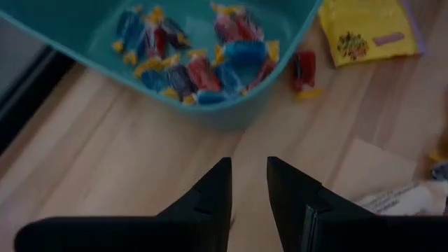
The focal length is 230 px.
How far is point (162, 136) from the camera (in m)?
0.181
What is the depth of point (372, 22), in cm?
17.9
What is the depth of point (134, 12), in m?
0.208
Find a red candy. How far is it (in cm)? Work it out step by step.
Pixel: (203, 76)
Edges: (191, 77), (210, 68)
Apparent span = √((210 - 191)² + (77 - 68)²) = 21 px
Physical span ≈ 1.7 cm
Distance from the camera = focal length × physical span / apparent span = 230 × 1.7 / 21 = 18.6 cm
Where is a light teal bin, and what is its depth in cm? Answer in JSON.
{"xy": [73, 24], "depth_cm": 19.2}
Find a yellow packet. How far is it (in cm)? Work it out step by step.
Pixel: (369, 26)
Edges: (325, 34), (413, 20)
Apparent span = √((413 - 325)² + (34 - 20)²) = 89 px
Physical span ≈ 7.4 cm
Distance from the camera = focal length × physical span / apparent span = 230 × 7.4 / 89 = 19.1 cm
